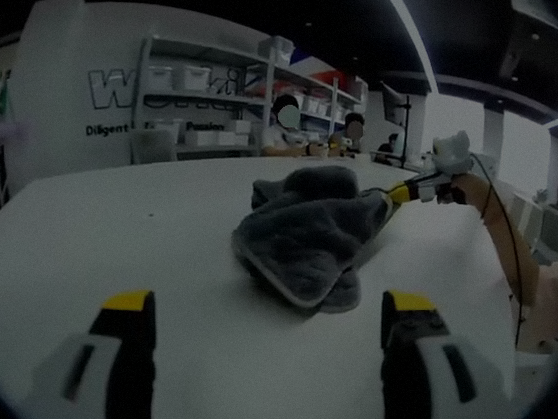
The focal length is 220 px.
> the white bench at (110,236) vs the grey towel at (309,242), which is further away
the white bench
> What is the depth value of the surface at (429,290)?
9 inches
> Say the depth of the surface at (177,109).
87 inches
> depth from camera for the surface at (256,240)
9 inches
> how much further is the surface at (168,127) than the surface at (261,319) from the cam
65 inches
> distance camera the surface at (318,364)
6 inches
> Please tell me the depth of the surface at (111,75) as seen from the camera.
57 inches
